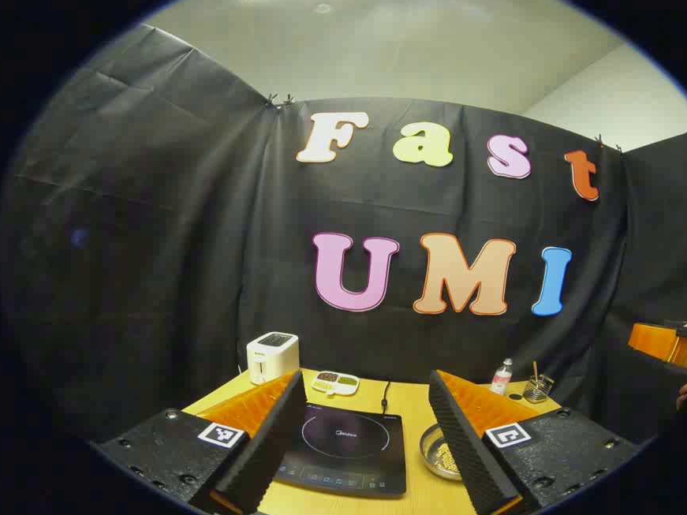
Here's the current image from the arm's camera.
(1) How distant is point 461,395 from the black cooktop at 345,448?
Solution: 404 millimeters.
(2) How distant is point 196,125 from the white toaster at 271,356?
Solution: 925 millimeters.
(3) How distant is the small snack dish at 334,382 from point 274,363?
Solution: 238 millimeters.
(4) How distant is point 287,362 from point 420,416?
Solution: 443 millimeters.
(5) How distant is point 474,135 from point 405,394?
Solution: 1138 millimeters.
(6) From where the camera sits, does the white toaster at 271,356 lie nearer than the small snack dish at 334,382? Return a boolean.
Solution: True
